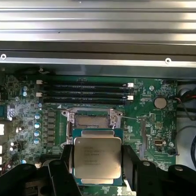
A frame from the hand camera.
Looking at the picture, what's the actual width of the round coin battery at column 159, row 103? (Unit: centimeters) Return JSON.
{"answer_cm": 2.2}

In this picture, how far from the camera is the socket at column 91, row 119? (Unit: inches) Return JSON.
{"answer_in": 11.3}

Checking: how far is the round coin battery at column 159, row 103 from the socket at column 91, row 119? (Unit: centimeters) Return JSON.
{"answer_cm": 11.7}

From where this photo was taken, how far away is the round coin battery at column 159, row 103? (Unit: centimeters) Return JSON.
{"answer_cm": 28.6}

